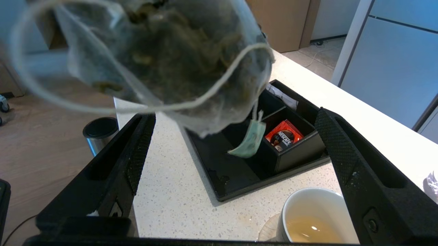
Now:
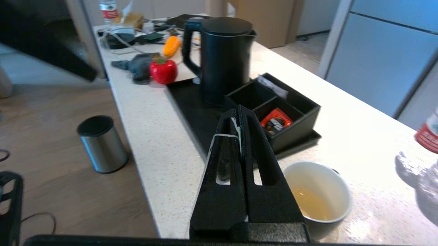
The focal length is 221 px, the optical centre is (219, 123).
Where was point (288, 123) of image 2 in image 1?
[297, 138]
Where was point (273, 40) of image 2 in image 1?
[286, 45]
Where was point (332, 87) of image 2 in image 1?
[346, 95]
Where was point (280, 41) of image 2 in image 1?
[294, 45]
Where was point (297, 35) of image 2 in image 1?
[312, 39]
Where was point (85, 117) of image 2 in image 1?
[93, 118]
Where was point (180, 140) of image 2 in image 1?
[177, 151]
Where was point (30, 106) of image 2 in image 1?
[42, 105]
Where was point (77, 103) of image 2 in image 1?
[87, 103]
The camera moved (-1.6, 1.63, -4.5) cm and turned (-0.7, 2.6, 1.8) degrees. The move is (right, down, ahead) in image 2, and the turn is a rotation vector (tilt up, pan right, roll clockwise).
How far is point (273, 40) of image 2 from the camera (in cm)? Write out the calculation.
Match in image 1: (286, 45)
Lens distortion: small
Corrected for the turn = (286, 45) rotated by (0.7, -2.6, -1.8) degrees = (273, 41)
Disparity in y = 41 - 40 = 1 px, too small to triangulate
Depth by eye: about 301.9 cm
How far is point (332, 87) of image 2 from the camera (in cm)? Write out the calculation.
Match in image 1: (346, 95)
Lens distortion: small
Corrected for the turn = (346, 95) rotated by (0.7, -2.6, -1.8) degrees = (332, 89)
Disparity in y = 89 - 87 = 2 px, too small to triangulate
Depth by eye: about 65.2 cm
